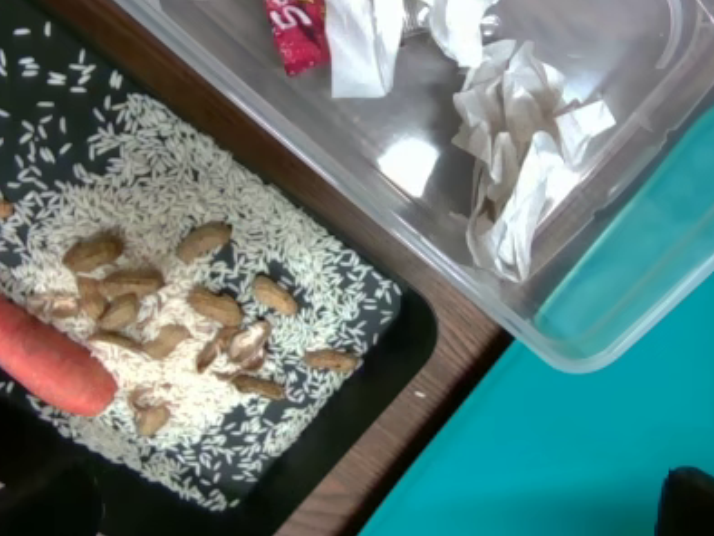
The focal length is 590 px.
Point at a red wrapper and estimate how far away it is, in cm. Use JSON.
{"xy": [296, 13], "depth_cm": 22.5}
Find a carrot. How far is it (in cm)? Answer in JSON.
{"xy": [46, 361], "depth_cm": 26.9}
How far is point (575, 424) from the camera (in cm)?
34.4
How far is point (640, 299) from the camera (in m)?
0.21
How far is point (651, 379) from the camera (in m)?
0.34
